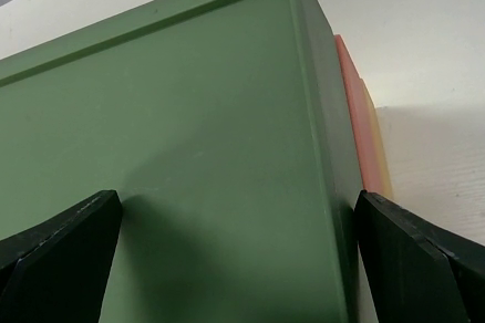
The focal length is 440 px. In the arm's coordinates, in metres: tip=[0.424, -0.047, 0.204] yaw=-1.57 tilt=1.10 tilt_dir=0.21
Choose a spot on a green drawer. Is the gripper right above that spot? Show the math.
Green drawer: pixel (196, 103)
Spot straight below the gripper: (235, 200)
Error right in the picture ≈ -0.009 m
Error up in the picture ≈ 0.032 m
Picture right, in the arm's axes = (cos(yaw), sin(yaw)) = (cos(-1.57), sin(-1.57)) = (0.001, -1.000)
Picture up, in the arm's axes = (-sin(yaw), cos(yaw)) = (1.000, 0.001)
Move = error right · picture right + error up · picture up = -0.009 · (0.001, -1.000) + 0.032 · (1.000, 0.001) = (0.032, 0.009) m
New position = tip + move = (0.424, -0.047) + (0.032, 0.009) = (0.456, -0.038) m
Distance to move = √(0.032² + 0.009²) = 0.033 m
Lined up (within 0.02 m)? 0.033 ≥ 0.02, so no
